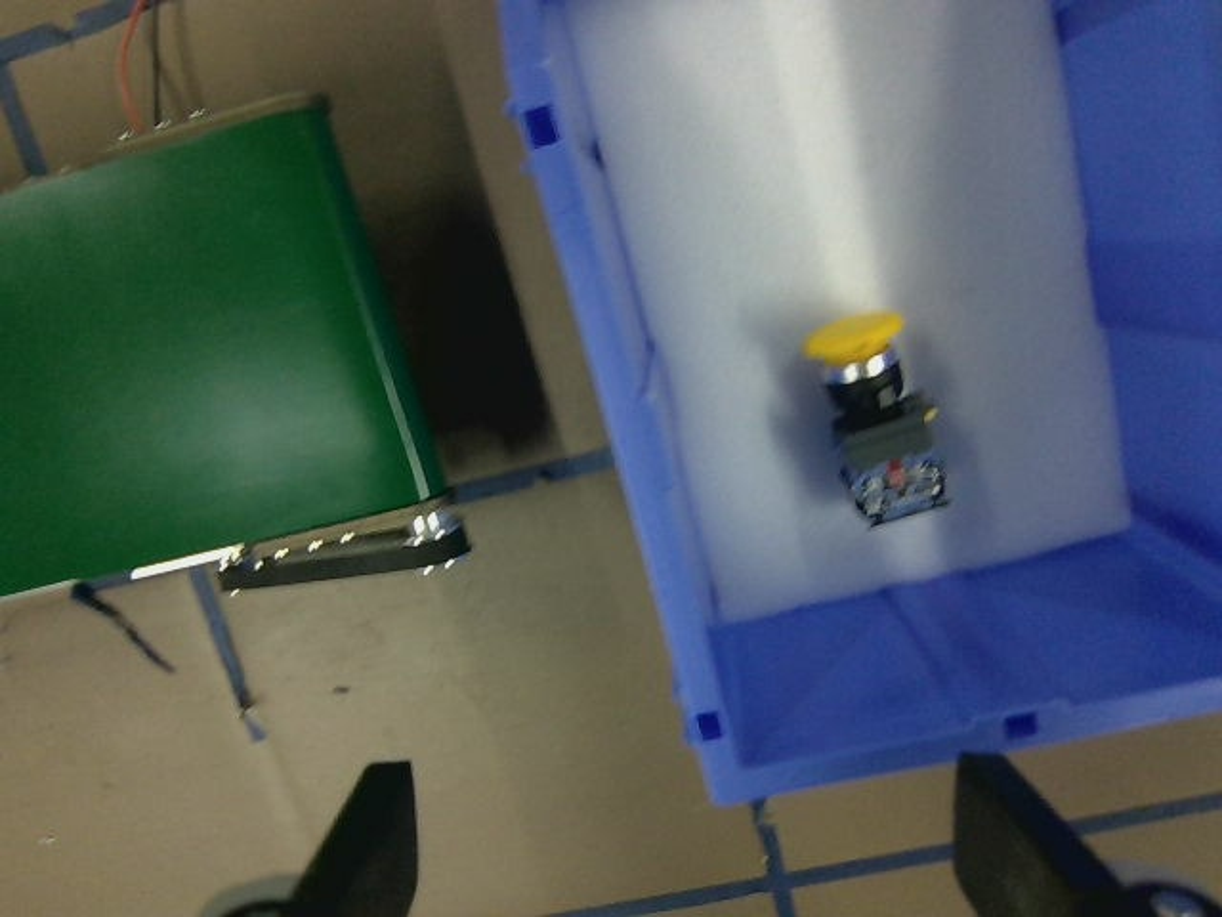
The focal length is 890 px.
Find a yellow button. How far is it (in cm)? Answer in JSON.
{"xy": [854, 339], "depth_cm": 32.8}
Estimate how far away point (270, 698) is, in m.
0.45
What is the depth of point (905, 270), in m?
0.35
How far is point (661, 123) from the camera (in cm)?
34.2
